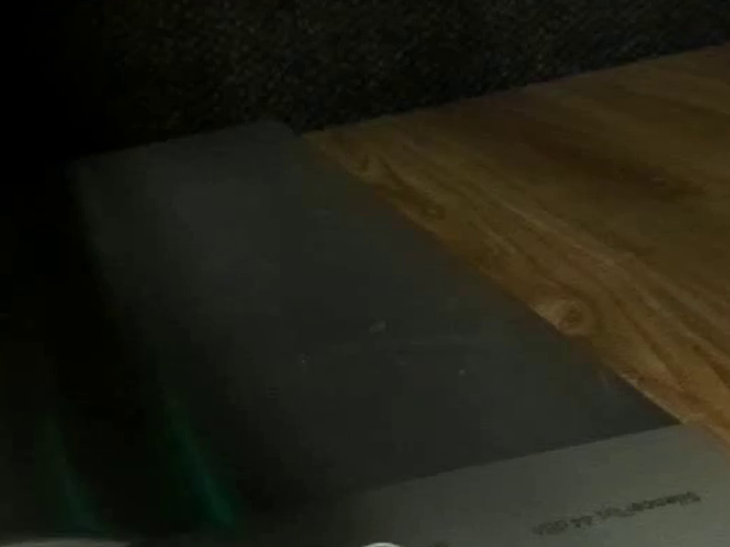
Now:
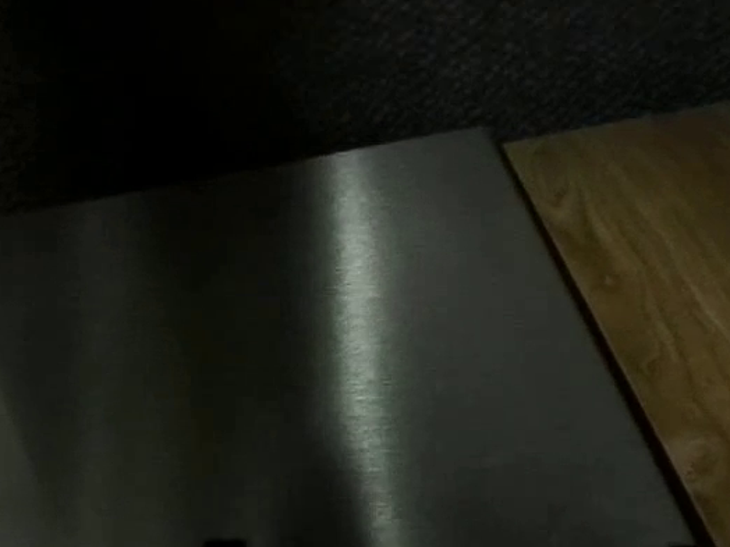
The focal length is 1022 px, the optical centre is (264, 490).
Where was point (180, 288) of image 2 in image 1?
[0, 253]
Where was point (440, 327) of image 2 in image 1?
[287, 247]
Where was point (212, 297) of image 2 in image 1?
[38, 254]
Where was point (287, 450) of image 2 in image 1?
[161, 348]
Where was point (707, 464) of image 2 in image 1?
[575, 316]
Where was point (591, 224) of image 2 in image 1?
[399, 179]
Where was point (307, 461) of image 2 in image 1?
[185, 353]
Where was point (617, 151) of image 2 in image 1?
[403, 133]
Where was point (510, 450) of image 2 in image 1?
[391, 319]
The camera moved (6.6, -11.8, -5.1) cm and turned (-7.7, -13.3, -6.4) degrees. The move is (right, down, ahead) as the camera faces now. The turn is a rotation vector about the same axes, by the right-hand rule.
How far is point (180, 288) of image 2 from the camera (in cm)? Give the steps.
In image 1: (0, 253)
Lens distortion: small
With the camera's turn undone = (0, 253) rotated by (7.7, 13.3, 6.4) degrees = (273, 96)
Shift in y = 96 − 288 = -192 px
Pixels from centre = 96 − 490 = -394 px
Depth = (focal length × move down − pixels from centre × move ahead) / shift = (1022 × (-11.8) − (-394) × (-5.1)) / (-192) = (-12059.6 − 2009.4) / (-192) = -14069 / (-192) = 73.3 cm
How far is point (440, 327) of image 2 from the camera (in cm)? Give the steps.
In image 1: (287, 247)
Lens distortion: small
With the camera's turn undone = (287, 247) rotated by (7.7, 13.3, 6.4) degrees = (574, 102)
Shift in y = 102 − 327 = -225 px
Pixels from centre = 102 − 490 = -388 px
Depth = (focal length × move down − pixels from centre × move ahead) / shift = (1022 × (-11.8) − (-388) × (-5.1)) / (-225) = (-12059.6 − 1978.8) / (-225) = -14038.4 / (-225) = 62.4 cm
